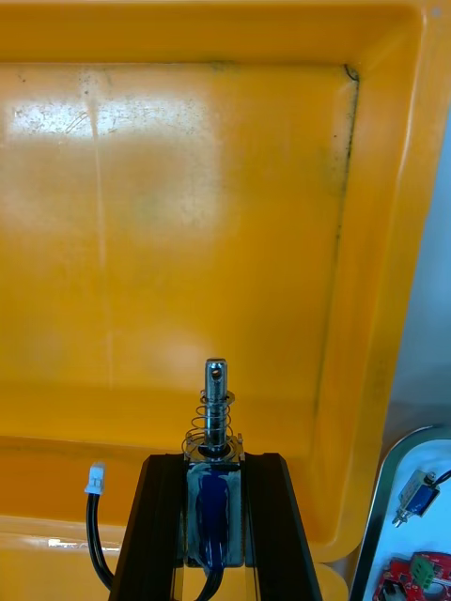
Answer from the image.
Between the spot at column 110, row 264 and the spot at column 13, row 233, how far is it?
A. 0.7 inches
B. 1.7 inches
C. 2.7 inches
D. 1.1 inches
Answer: C
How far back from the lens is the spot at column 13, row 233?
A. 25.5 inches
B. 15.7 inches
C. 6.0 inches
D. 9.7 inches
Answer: D
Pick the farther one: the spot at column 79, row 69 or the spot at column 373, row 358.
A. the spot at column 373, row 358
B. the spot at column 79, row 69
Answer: B
